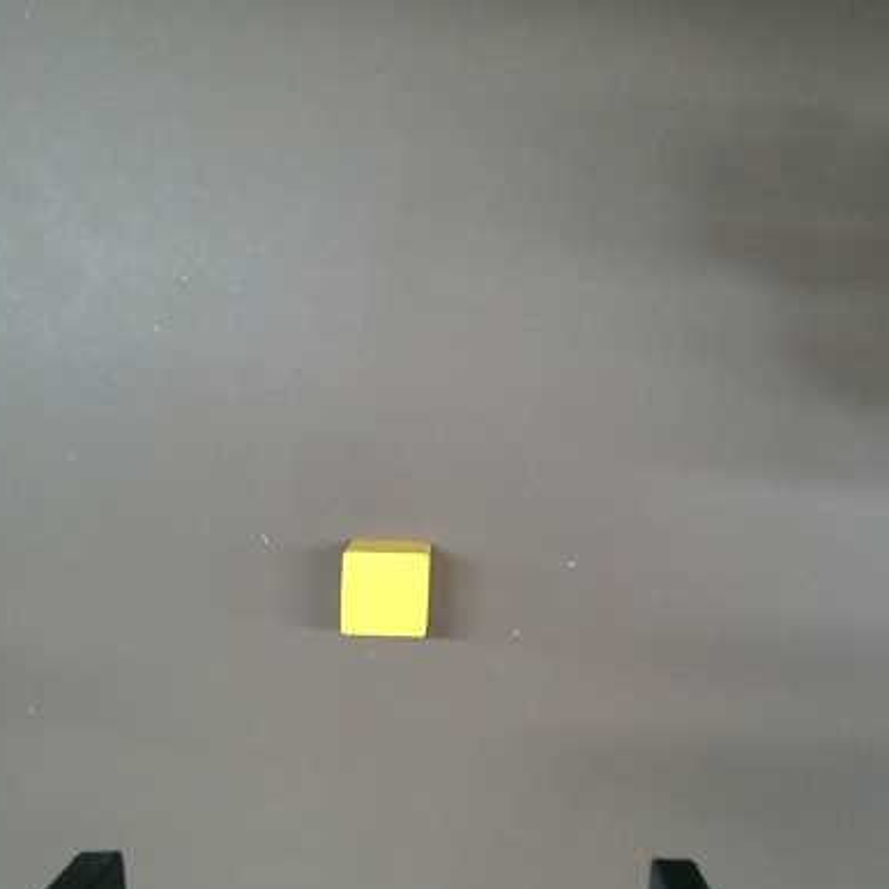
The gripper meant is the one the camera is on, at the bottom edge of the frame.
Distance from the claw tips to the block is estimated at 344 millimetres.
